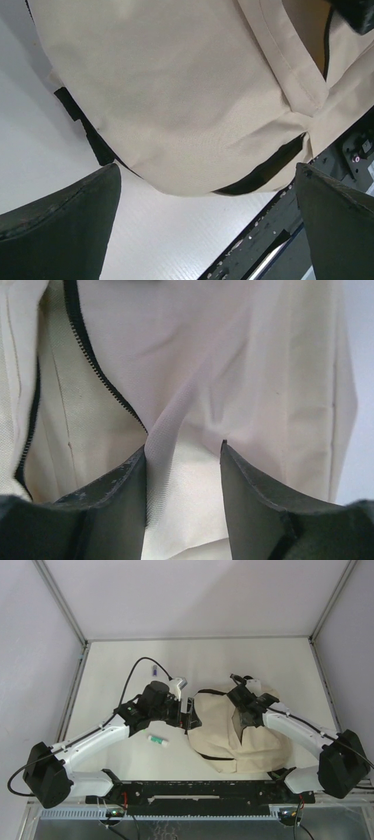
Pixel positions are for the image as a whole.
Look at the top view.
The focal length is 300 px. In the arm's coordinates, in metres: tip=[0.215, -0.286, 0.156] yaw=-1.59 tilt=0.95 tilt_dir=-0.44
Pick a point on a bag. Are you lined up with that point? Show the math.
Bag: pixel (179, 78)
Going straight down, the gripper lands at: (150, 154)
Error right in the picture ≈ 0.024 m
Error up in the picture ≈ 0.059 m
Picture right, in the arm's axes = (cos(yaw), sin(yaw)) = (cos(-1.59), sin(-1.59)) = (-0.019, -1.000)
Picture up, in the arm's axes = (-sin(yaw), cos(yaw)) = (1.000, -0.019)
Move = error right × picture right + error up × picture up = 0.024 × (-0.019, -1.000) + 0.059 × (1.000, -0.019) = (0.059, -0.025) m
New position = tip + move = (0.215, -0.286) + (0.059, -0.025) = (0.274, -0.311) m
Distance to move = √(0.059² + (-0.025)²) = 0.064 m
Lined up (within 0.02 m)? 0.064 ≥ 0.02, so no
